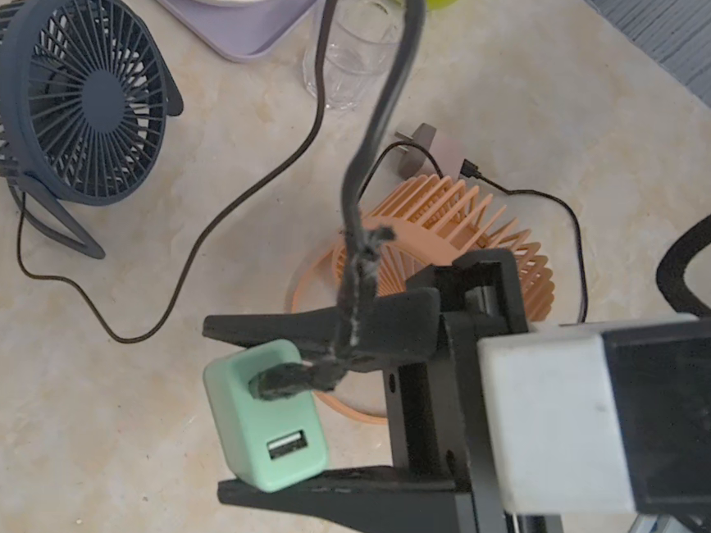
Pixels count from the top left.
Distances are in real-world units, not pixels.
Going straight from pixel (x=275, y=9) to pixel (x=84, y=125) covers 24 cm.
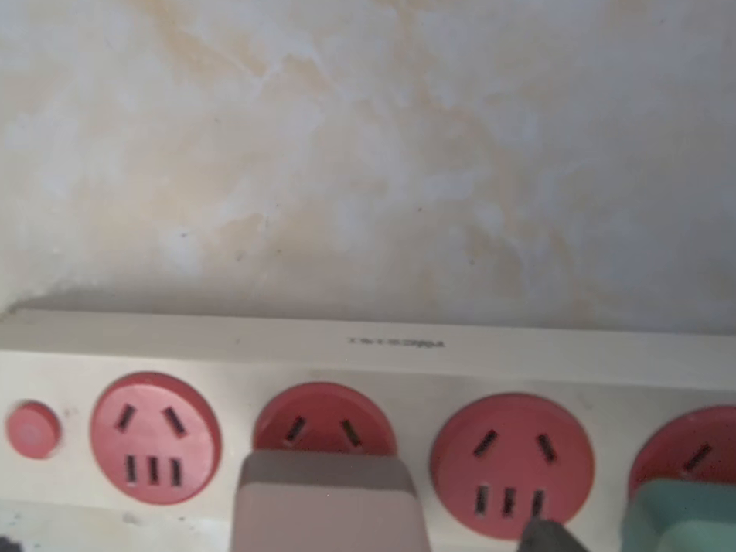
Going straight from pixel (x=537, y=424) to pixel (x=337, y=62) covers 10 cm.
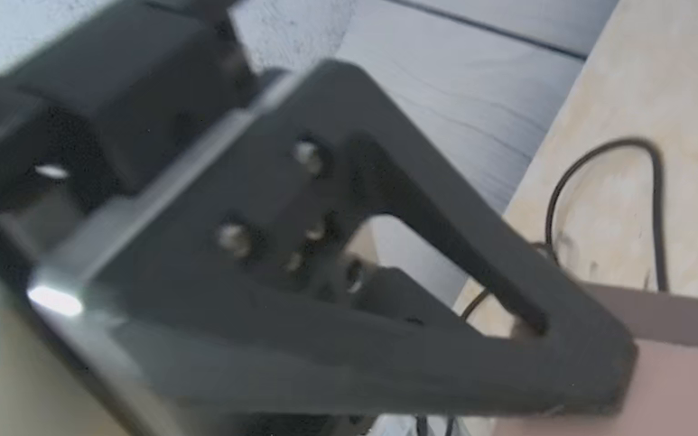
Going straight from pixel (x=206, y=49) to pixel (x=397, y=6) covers 59 cm.
